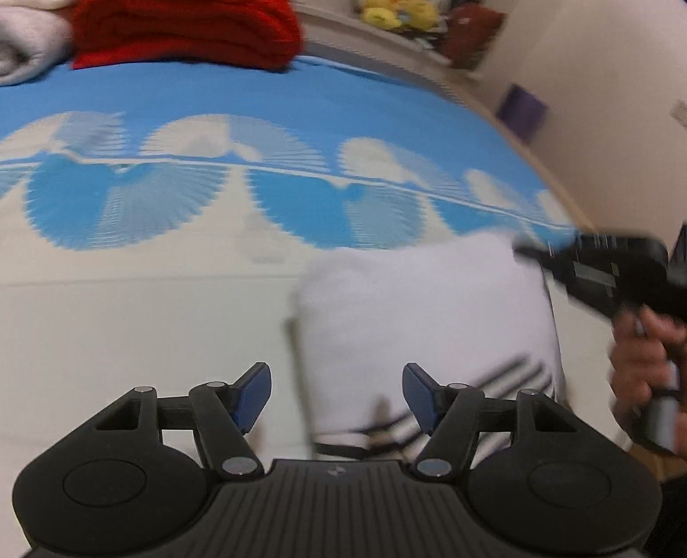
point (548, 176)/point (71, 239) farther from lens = point (548, 176)
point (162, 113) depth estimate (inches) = 17.8
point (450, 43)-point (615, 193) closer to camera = point (615, 193)
